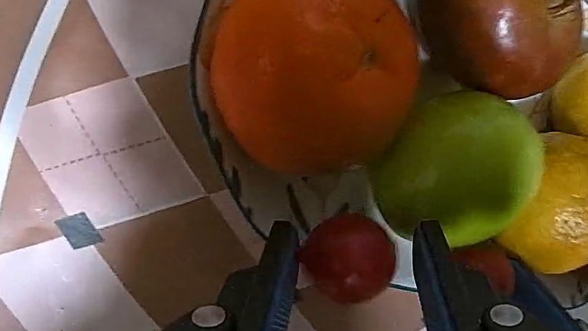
Keeping the red apple where it is, which way must the small red fruit at x=348, y=258 be moved to reach it, right or left?
(A) right (B) left
A
To get to the small red fruit at x=348, y=258, what vertical direction in the photo does the red apple need to move in?
(A) down (B) up
A
Does the small red fruit at x=348, y=258 measure more than 1 cm in width?
(A) No (B) Yes
B
